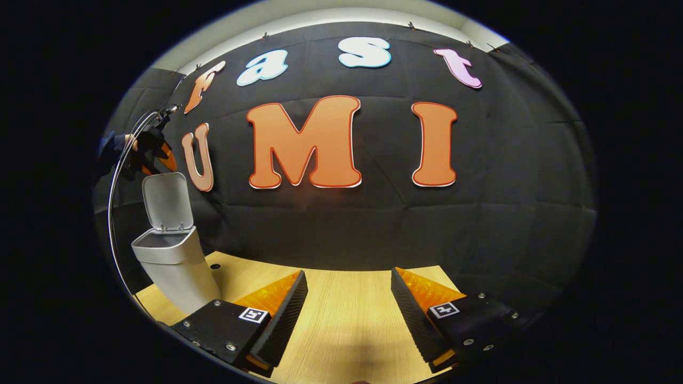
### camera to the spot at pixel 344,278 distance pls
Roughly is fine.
About 22 inches

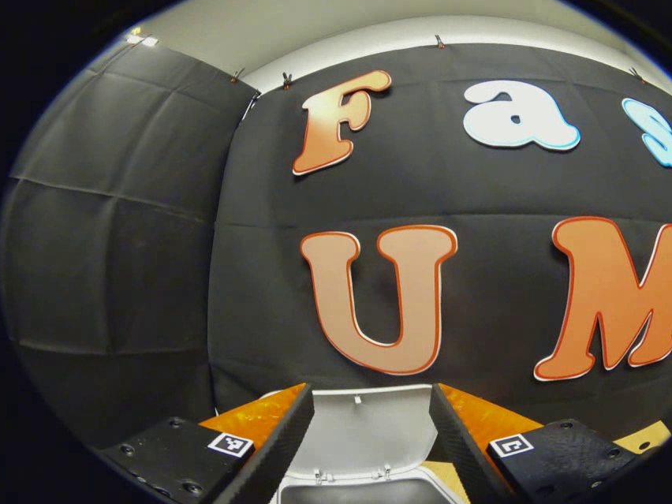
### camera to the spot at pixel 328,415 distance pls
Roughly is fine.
About 8 inches

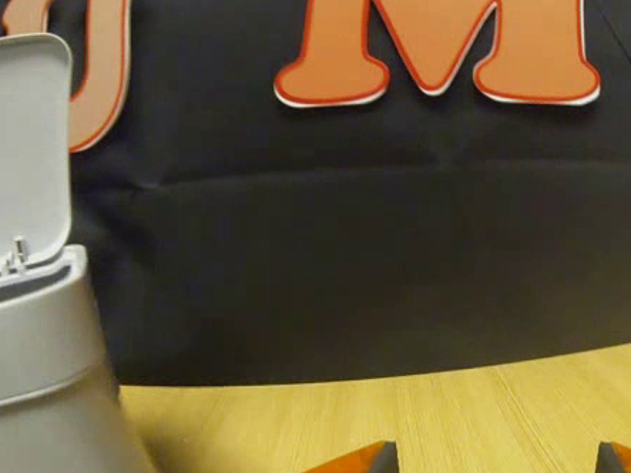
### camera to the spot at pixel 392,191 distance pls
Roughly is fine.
About 20 inches

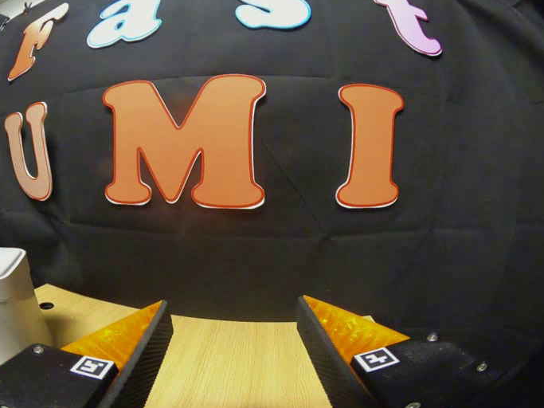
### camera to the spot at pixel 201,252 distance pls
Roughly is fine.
About 22 inches

